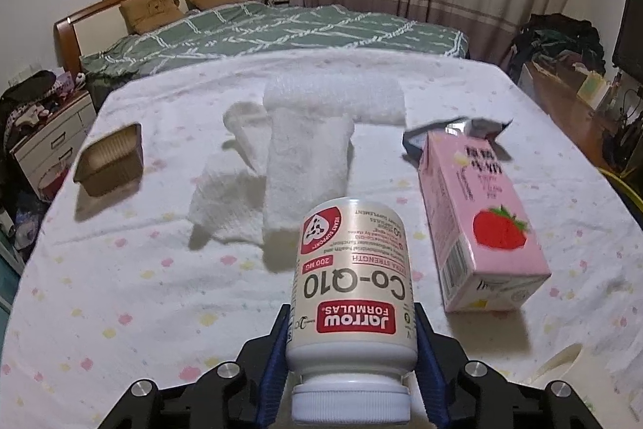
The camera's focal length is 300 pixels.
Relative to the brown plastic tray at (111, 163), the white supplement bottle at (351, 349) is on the right in the image.
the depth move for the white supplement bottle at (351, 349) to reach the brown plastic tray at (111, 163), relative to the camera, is farther
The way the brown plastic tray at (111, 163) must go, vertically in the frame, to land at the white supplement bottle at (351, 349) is down.
